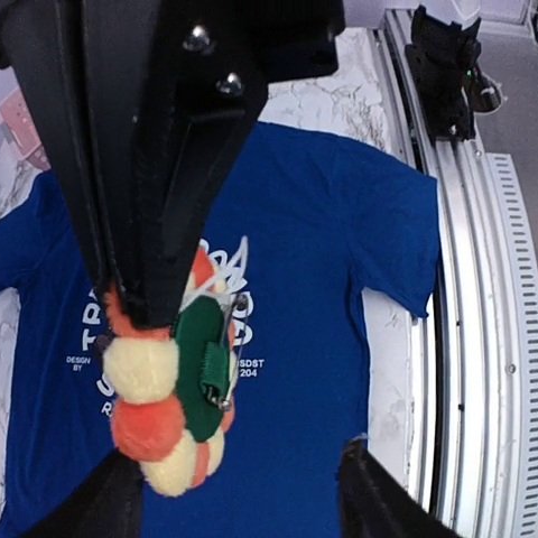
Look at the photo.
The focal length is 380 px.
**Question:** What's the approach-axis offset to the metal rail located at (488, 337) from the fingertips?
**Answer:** Approx. 22.5 cm.

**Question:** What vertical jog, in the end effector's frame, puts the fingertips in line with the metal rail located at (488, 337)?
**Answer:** 13.5 cm down.

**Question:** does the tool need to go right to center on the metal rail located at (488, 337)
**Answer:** Yes.

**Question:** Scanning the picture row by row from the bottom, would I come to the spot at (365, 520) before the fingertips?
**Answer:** Yes.

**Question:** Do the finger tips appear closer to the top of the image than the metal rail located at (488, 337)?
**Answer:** No.

